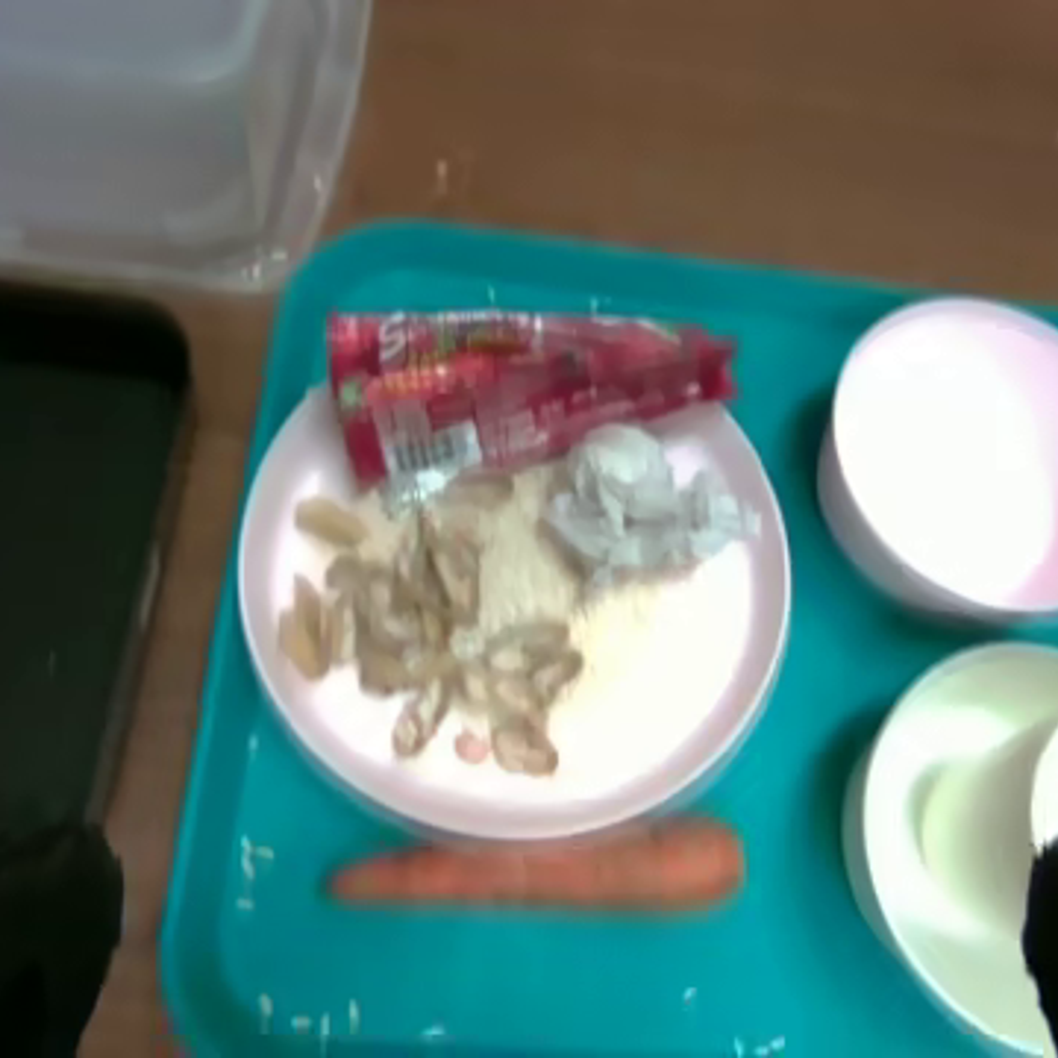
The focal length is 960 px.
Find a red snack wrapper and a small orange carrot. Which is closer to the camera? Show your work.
Red snack wrapper: at (512, 383), depth ≈ 32.4 cm
Small orange carrot: at (527, 865), depth ≈ 29.1 cm
Depths: 29.1 < 32.4
Answer: small orange carrot
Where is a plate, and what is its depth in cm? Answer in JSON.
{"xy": [697, 674], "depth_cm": 33.3}
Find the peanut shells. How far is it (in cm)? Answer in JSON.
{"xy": [415, 636], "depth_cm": 30.6}
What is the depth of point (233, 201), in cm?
35.6
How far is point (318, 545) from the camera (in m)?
0.329
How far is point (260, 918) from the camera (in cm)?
29.1
